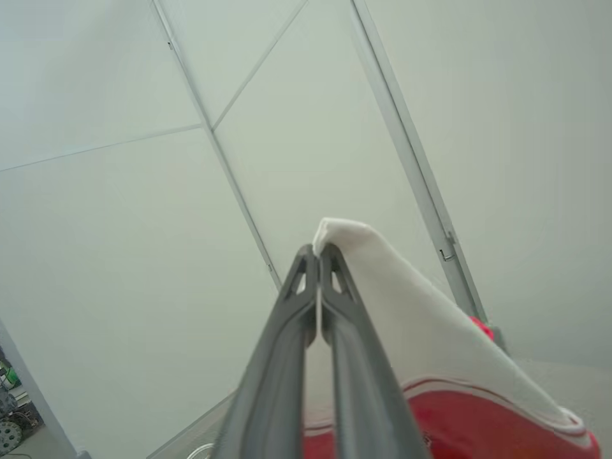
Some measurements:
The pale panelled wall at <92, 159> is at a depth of 1029 millimeters.
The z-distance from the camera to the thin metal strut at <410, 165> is 738 millimeters.
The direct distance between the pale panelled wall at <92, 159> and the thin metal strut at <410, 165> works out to 1004 millimeters.
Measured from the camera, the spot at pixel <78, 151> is 1012 millimeters away.
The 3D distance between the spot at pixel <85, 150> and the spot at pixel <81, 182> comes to 110 millimeters.
